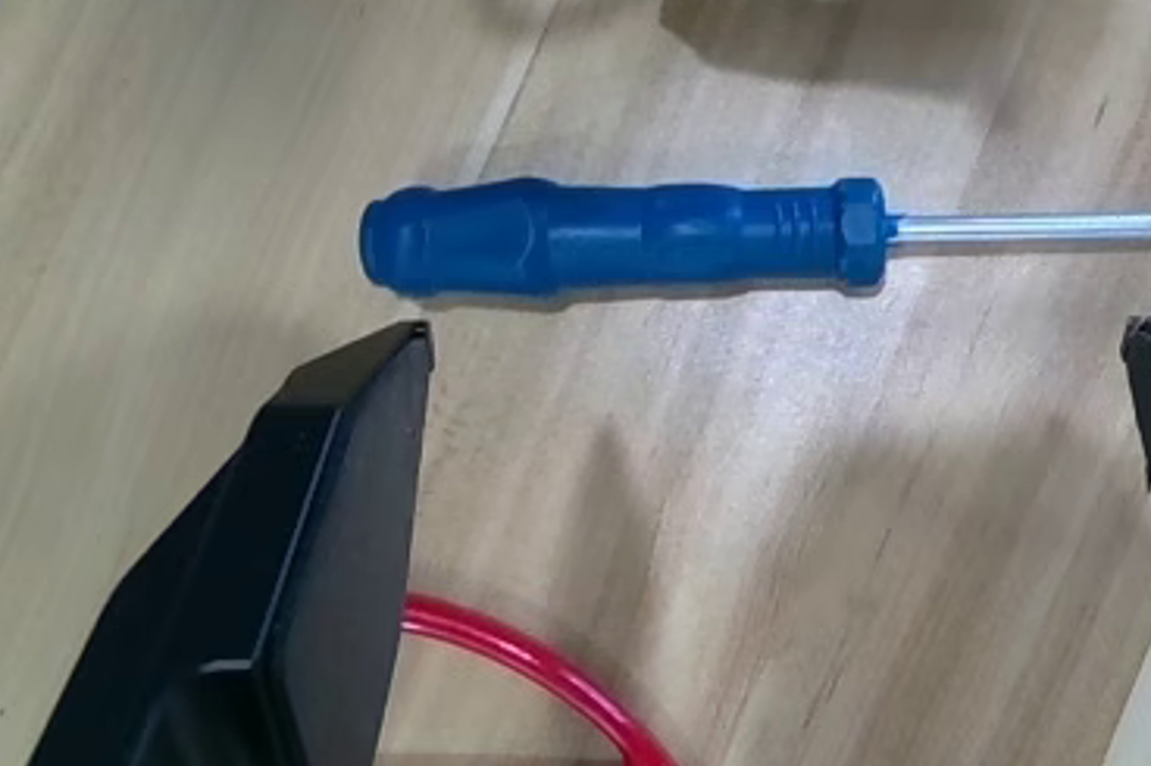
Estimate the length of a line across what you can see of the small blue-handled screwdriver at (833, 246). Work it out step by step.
Physical span ≈ 1.8 cm
Opposite edges: (833, 182), (833, 289)
Apparent span = 289 - 182 = 107 px
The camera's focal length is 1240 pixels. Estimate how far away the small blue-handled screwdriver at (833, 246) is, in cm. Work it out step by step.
Depth = focal length * physical span / apparent span = 1240 * 1.8 / 107 = 20.9 cm
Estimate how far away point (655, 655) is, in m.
0.211
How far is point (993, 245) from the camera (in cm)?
20.7
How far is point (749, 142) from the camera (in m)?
0.216
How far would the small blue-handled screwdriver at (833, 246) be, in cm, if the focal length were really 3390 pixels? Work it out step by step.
Depth = focal length * physical span / apparent span = 3390 * 1.8 / 107 = 57.0 cm
